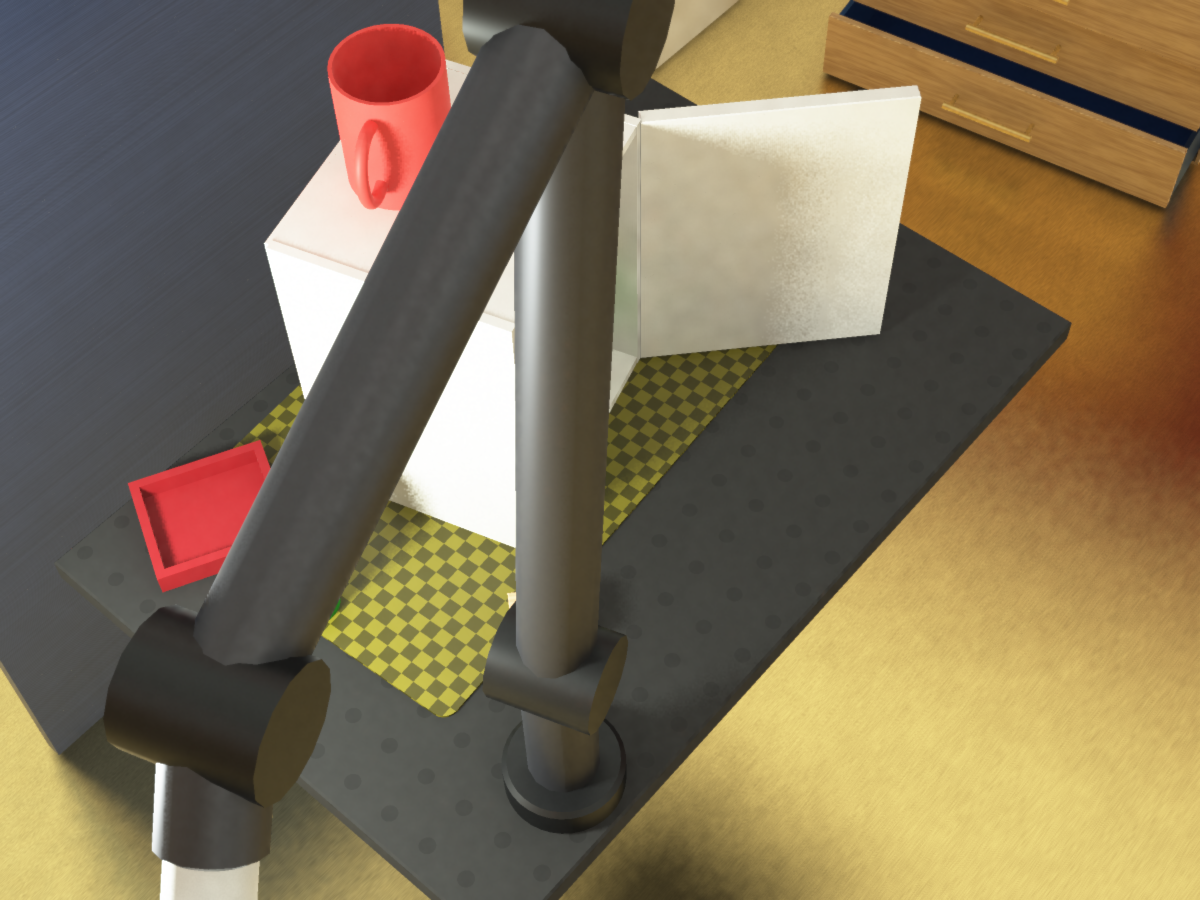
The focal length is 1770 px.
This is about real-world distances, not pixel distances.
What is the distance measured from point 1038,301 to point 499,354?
157.3 cm

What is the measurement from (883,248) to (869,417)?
0.15 metres

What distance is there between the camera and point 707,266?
1.51 metres

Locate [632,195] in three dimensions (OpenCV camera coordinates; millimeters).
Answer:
(26, -205, 1424)

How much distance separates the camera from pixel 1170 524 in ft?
7.96

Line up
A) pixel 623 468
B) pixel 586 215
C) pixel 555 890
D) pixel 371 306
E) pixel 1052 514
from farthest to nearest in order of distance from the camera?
pixel 1052 514
pixel 623 468
pixel 555 890
pixel 586 215
pixel 371 306

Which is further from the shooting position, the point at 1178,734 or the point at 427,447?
the point at 1178,734

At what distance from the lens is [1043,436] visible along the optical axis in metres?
2.52

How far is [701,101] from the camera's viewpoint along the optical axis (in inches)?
114.73

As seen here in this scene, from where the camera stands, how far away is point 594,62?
0.80 m

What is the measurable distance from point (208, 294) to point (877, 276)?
809 millimetres

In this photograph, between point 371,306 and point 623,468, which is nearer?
point 371,306

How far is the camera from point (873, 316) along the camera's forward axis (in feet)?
5.21

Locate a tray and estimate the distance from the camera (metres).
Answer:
(198, 512), 1.513 metres

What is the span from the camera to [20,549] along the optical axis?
196.8cm

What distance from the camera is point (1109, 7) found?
256.0 centimetres

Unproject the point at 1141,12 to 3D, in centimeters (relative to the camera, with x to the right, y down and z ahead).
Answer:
(77.6, -62.7, 253.7)

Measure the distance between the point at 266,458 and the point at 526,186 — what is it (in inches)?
30.24
